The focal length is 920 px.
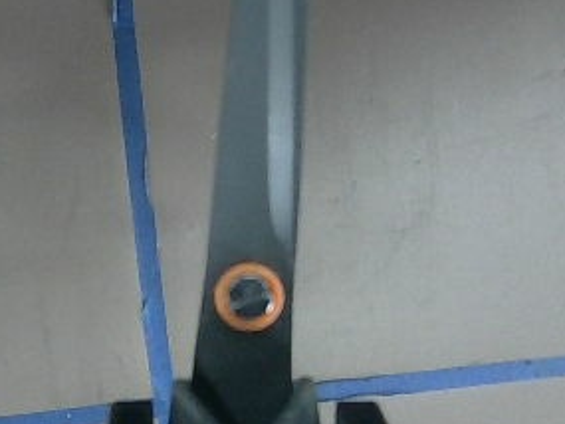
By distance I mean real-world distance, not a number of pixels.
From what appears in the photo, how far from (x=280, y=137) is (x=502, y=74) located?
0.286 meters

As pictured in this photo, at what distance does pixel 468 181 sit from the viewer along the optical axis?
415mm

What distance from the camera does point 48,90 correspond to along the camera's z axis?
381mm

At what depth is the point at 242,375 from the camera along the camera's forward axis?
14.5 cm

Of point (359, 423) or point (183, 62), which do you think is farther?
point (183, 62)

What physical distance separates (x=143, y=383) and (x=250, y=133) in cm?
28.6

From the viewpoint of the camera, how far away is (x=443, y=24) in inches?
15.81

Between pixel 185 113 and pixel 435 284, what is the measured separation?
135 mm

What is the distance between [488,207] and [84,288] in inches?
7.17

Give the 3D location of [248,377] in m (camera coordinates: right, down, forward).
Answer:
(-0.005, 0.026, 0.145)

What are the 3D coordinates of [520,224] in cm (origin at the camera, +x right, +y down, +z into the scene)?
(10.5, 0.6, 42.2)

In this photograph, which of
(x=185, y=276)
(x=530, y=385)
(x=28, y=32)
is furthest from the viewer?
(x=530, y=385)

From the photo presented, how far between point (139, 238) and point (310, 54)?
10.9cm

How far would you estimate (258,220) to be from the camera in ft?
0.472

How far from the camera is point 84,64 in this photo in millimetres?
382

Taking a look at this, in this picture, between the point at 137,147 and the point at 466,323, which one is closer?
the point at 137,147

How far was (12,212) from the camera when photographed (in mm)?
388

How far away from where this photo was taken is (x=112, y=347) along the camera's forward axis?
405 millimetres

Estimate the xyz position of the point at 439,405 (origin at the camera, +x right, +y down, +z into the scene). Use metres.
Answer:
(0.070, 0.088, 0.431)

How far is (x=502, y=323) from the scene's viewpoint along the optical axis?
429mm

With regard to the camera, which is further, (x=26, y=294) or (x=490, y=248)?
(x=490, y=248)

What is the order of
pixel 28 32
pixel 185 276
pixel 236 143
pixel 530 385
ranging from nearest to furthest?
1. pixel 236 143
2. pixel 28 32
3. pixel 185 276
4. pixel 530 385

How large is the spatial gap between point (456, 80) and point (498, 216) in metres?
0.064
